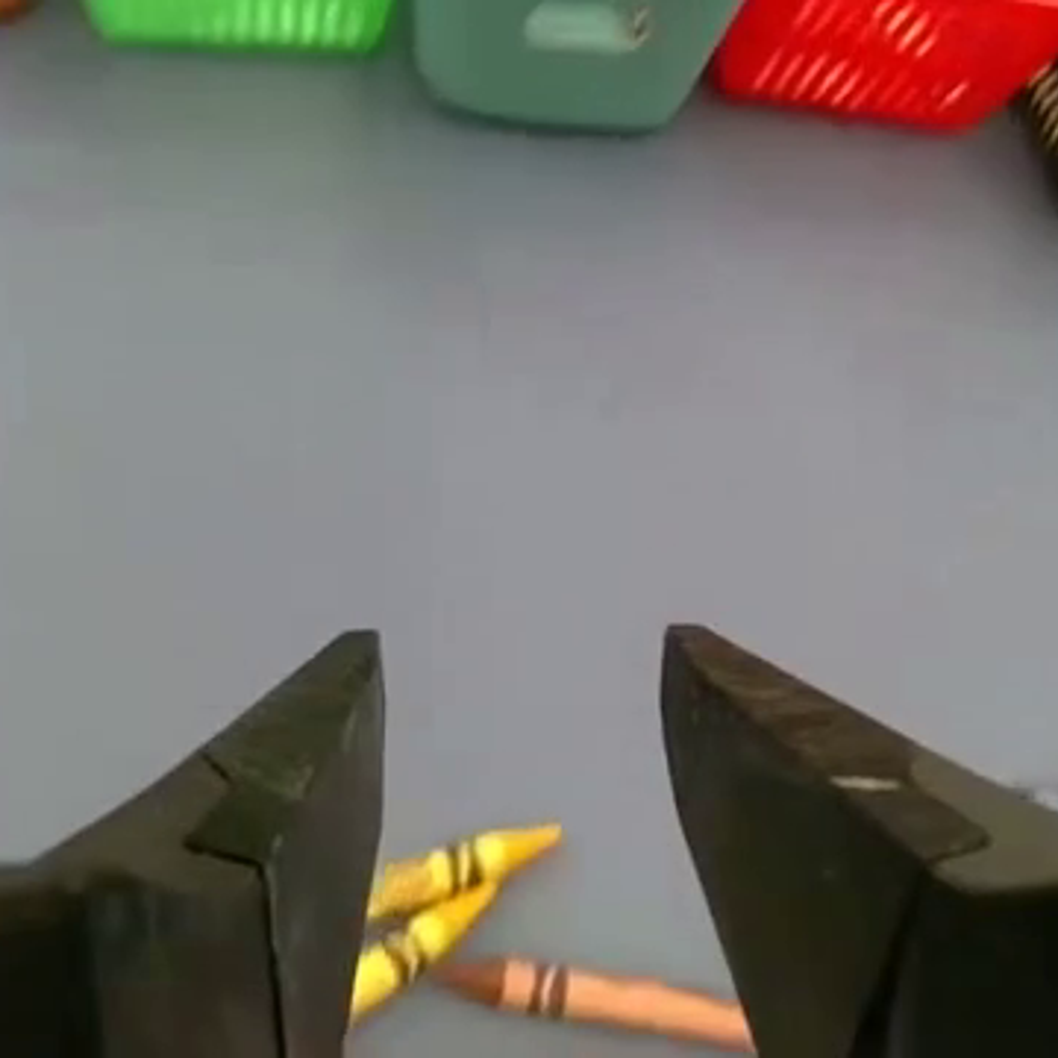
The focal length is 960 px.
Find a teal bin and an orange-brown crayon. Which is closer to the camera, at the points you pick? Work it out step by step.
Teal bin: at (565, 54), depth ≈ 27.5 cm
Orange-brown crayon: at (586, 997), depth ≈ 17.8 cm
Compare the depths: 17.8 < 27.5
Closer: orange-brown crayon
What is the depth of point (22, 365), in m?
0.240
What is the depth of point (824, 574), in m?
0.236
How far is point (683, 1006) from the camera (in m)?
0.179
